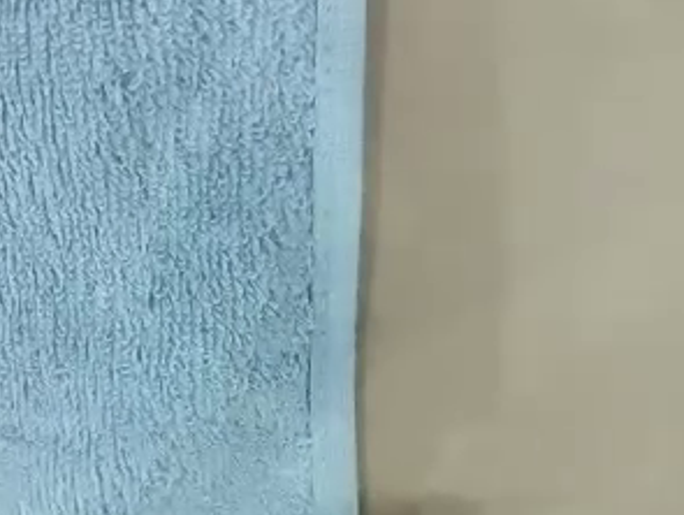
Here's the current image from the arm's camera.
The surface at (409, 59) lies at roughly 13.1 cm from the camera.
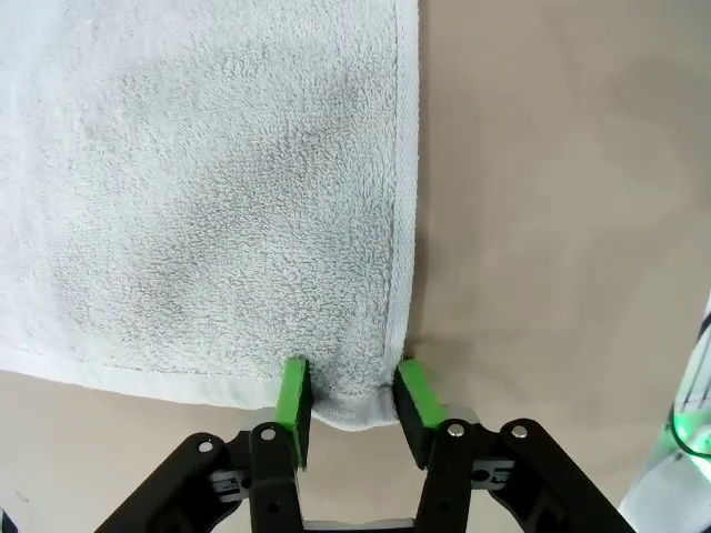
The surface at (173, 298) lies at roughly 15.2 cm from the camera.
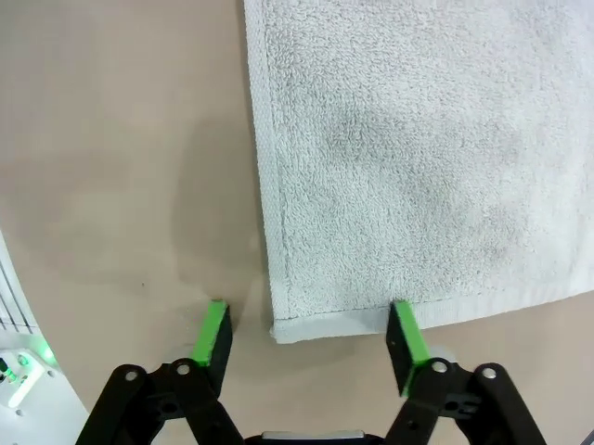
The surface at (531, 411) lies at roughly 21.1 cm from the camera.
